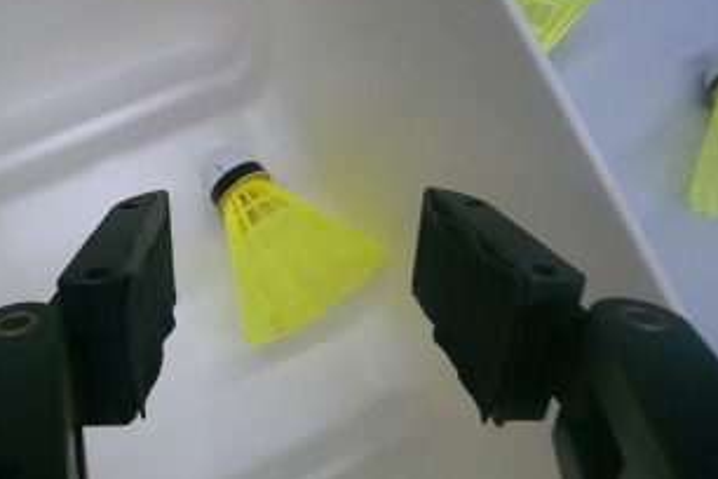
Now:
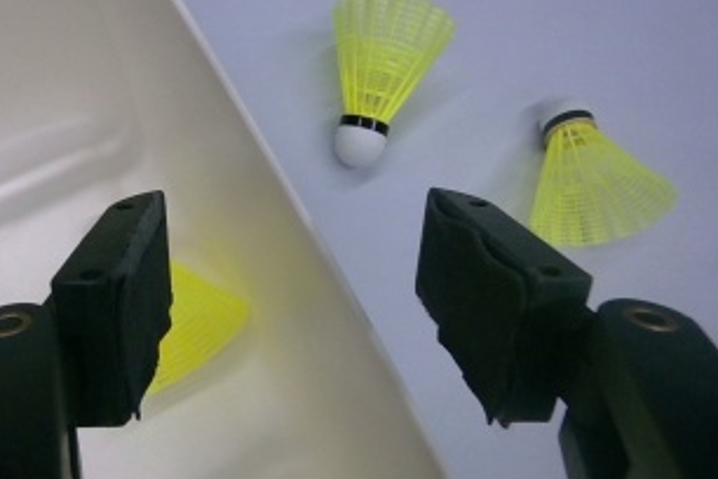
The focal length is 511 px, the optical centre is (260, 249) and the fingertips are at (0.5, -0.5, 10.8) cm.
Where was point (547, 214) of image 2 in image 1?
[707, 181]
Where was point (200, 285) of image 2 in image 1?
[335, 227]
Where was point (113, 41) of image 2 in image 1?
out of view
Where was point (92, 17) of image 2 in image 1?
out of view
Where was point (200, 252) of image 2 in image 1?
[332, 189]
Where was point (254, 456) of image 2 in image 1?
[370, 417]
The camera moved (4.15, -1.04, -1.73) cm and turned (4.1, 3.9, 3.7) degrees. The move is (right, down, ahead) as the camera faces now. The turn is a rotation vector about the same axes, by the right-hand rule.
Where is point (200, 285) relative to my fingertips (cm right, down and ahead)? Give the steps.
In image 1: (335, 227)
Lens distortion: small
Corrected for the turn = (335, 227) rotated by (-4.1, -3.9, -3.7) degrees = (299, 260)
Disparity in x = 299 - 200 = 99 px
Pixels from centre = 299 - 260 = 39 px
Depth = (focal length * move right - pixels from centre * move ahead) / disparity = (511 * 4.15 - 39 * (-1.73)) / 99 = (2120.65 - (-67.47)) / 99 = 2188.12 / 99 = 22.1 cm
Right of the camera = (x - centre x) * depth / focal length = (200 - 260) * 22.1 / 511 = -2.6 cm
Down from the camera = (y - centre y) * depth / focal length = (285 - 249) * 22.1 / 511 = 1.6 cm
Offset = (right, down, depth) - fingertips = (-2.6, 1.6, 22.1) - (0.5, -0.5, 10.8) = (-3.1, 2.1, 11.3) cm
Would the fingertips close on that exact spot? no
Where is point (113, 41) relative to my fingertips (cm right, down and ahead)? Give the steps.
In image 1: out of view, so can't triangulate
Estimated depth: about 21.0 cm
Right of the camera = (x - centre x) * depth / focal length = (113 - 260) * 21.0 / 511 = -6.0 cm
Down from the camera = (y - centre y) * depth / focal length = (41 - 249) * 21.0 / 511 = -8.5 cm
Offset = (right, down, depth) - fingertips = (-6.0, -8.5, 21.0) - (0.5, -0.5, 10.8) = (-6.5, -8.0, 10.2) cm
Would the fingertips close on that exact spot? no
